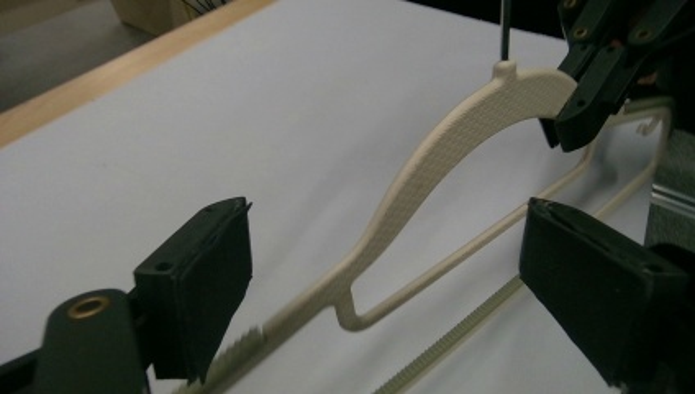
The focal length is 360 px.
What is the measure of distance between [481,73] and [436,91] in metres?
0.066

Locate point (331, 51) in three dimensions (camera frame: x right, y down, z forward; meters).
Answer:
(-0.017, -0.176, 0.431)

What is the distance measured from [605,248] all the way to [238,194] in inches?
10.13

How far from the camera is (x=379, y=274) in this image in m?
0.240

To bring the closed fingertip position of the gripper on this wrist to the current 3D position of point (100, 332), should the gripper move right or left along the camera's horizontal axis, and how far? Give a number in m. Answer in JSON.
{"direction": "left", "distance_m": 0.051}

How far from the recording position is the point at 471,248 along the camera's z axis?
0.807 feet

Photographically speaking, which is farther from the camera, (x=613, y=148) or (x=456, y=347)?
(x=613, y=148)

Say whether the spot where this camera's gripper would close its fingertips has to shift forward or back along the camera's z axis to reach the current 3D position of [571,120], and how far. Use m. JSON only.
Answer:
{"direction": "forward", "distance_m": 0.031}

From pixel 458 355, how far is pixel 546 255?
0.479 ft

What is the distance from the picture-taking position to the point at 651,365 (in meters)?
0.064

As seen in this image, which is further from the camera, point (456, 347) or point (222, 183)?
point (222, 183)

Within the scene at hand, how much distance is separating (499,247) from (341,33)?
344 millimetres

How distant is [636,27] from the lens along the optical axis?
15.2 centimetres

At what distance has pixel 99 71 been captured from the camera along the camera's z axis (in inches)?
17.11

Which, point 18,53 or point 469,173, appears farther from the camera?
point 18,53

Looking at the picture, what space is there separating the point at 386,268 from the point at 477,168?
129 millimetres

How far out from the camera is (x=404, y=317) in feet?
0.724

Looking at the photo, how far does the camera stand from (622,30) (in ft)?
0.532

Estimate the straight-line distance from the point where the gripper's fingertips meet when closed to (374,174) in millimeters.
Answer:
190

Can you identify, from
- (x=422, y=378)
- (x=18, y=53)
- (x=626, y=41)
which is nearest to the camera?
(x=626, y=41)

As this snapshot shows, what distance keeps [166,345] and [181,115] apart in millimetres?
329

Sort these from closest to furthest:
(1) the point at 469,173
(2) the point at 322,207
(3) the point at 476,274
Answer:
(3) the point at 476,274, (2) the point at 322,207, (1) the point at 469,173

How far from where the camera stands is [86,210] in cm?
27.5

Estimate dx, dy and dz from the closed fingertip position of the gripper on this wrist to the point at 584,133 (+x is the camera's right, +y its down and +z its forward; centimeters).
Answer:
(8.8, -3.3, 3.4)

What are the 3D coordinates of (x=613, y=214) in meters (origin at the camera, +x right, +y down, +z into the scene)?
(0.207, 0.014, 0.271)

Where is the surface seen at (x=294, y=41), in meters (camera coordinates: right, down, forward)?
(-0.065, -0.194, 0.446)

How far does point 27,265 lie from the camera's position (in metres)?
0.244
